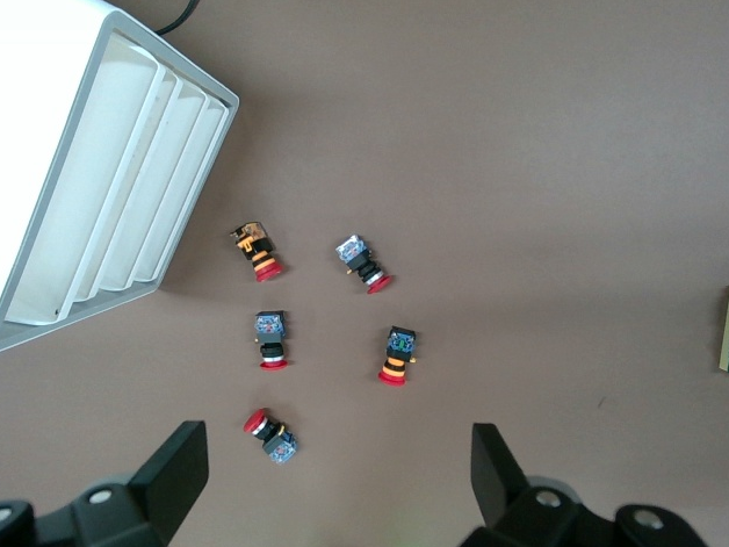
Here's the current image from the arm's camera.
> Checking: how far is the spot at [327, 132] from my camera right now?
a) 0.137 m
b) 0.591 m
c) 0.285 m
b
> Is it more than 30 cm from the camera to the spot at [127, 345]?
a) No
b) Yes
b
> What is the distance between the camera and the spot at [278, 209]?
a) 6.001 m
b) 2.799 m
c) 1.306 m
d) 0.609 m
d
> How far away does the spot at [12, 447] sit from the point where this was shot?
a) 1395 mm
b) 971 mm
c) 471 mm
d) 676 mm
d
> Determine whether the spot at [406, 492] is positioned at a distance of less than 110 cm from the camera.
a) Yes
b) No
a
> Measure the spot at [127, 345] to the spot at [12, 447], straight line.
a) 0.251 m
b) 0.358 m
a
